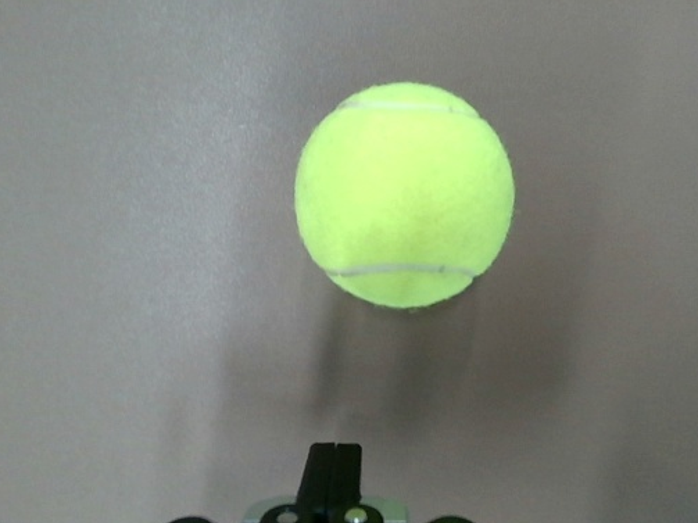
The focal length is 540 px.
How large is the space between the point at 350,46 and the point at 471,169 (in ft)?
0.226

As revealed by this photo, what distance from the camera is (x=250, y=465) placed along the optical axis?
0.188 m

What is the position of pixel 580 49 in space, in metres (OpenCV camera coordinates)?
(0.080, -0.073, 0.182)

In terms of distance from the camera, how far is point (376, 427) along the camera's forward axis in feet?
0.620

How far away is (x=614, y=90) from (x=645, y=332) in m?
0.087

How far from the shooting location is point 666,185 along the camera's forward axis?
187 mm

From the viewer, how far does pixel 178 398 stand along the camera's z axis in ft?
0.607

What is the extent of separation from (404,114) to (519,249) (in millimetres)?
73

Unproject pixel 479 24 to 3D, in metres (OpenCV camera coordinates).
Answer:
(0.044, -0.080, 0.180)

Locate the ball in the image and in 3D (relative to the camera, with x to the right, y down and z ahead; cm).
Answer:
(407, 193), at (1.5, -1.7, 13.5)

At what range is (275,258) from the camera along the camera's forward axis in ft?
0.600

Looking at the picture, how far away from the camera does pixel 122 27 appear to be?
0.573 feet

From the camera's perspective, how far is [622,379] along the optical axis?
0.630 feet

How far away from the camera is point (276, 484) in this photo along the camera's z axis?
189 millimetres

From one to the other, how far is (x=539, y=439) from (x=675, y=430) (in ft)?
0.173
